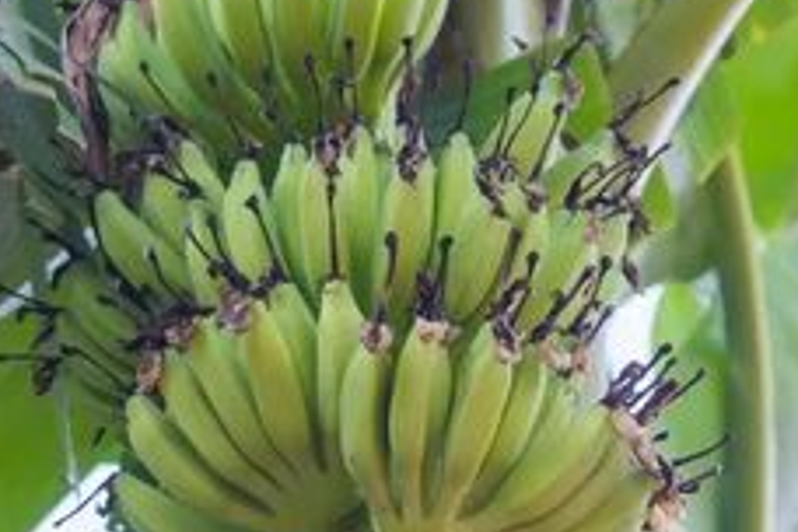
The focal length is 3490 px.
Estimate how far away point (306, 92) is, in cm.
154.0
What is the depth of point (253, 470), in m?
1.45
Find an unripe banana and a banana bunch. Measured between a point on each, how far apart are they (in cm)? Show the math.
Unripe banana: at (295, 5), depth: about 151.8 cm
Banana bunch: at (369, 351), depth: about 138.9 cm
Gap in the image plane: about 16.1 cm
Depth gap = 151.8 - 138.9 = 12.9 cm
Distance = sqrt(gap in the image plane^2 + depth gap^2) = sqrt(16.1^2 + 12.9^2) = 20.6 cm
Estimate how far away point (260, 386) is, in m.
1.41
